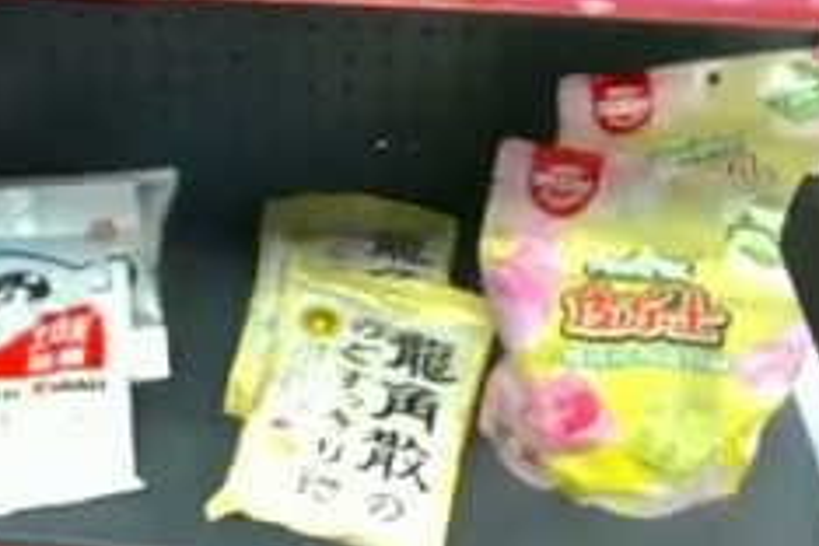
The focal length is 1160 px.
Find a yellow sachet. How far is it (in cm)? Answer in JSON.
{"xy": [358, 428], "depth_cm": 67.8}
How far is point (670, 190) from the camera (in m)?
0.579
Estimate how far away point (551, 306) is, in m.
0.606
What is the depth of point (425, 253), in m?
0.782
